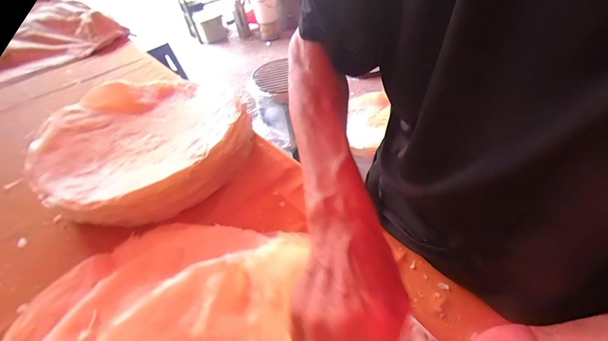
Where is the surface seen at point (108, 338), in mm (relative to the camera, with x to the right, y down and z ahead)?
(-213, 183, 320)

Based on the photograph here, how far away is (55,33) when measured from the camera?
3.882 ft

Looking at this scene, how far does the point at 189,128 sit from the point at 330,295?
459 mm

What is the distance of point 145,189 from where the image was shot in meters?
0.439

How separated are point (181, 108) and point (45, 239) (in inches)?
12.99

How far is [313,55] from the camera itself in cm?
30.5

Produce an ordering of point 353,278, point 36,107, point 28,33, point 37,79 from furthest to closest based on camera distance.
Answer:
1. point 28,33
2. point 37,79
3. point 36,107
4. point 353,278

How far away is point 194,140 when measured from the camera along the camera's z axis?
1.704 ft

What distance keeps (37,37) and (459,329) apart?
167.2 centimetres

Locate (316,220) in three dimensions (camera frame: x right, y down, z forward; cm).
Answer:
(1.0, 4.2, 24.6)

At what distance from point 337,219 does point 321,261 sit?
0.035 meters

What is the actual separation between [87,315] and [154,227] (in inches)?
6.15

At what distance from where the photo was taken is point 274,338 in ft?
0.988

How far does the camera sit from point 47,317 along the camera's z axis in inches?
15.03

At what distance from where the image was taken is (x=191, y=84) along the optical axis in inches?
27.11

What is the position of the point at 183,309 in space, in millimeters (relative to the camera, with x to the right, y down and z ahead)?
(-135, 157, 330)

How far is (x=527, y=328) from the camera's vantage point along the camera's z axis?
22.7 centimetres

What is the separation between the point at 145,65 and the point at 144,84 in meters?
0.420

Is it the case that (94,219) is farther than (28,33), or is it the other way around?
(28,33)

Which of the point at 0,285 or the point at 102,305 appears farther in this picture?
the point at 0,285

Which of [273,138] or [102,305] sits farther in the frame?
[273,138]

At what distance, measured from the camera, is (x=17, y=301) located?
42.3cm

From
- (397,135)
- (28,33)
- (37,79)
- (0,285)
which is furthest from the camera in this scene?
(28,33)
